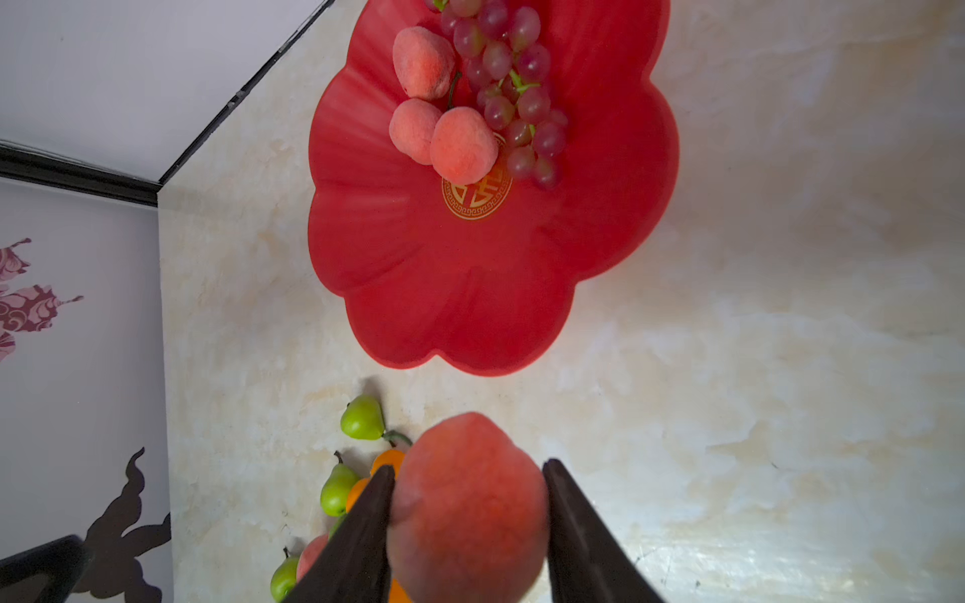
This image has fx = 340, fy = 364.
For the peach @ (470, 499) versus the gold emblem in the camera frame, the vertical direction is down.
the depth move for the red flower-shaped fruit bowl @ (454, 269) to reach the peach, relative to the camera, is closer
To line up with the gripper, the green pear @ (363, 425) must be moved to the right in this image.
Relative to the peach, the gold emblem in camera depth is farther.
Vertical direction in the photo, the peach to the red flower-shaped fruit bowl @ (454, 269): up.
